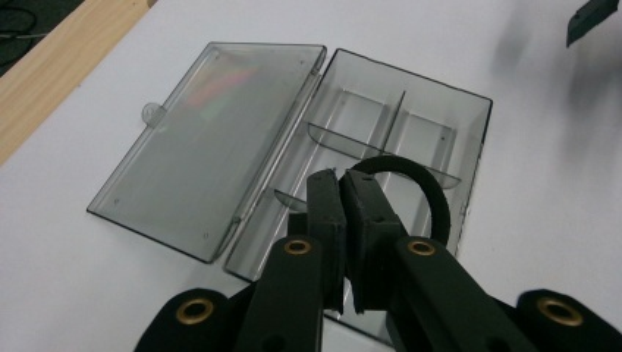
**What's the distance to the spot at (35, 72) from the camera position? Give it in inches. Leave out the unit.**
12.4

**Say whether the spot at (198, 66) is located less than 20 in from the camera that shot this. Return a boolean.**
true

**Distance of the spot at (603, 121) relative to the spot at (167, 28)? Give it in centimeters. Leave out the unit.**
41.4

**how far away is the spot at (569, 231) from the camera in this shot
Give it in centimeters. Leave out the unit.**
24.0

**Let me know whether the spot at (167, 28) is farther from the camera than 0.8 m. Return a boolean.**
false

